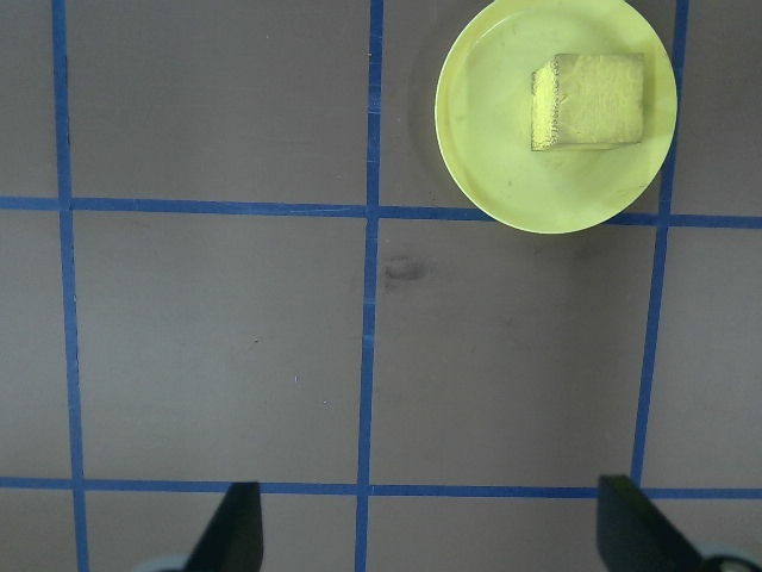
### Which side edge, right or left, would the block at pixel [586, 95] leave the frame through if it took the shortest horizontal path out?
right

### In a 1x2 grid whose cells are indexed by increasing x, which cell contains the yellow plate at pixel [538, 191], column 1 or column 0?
column 1

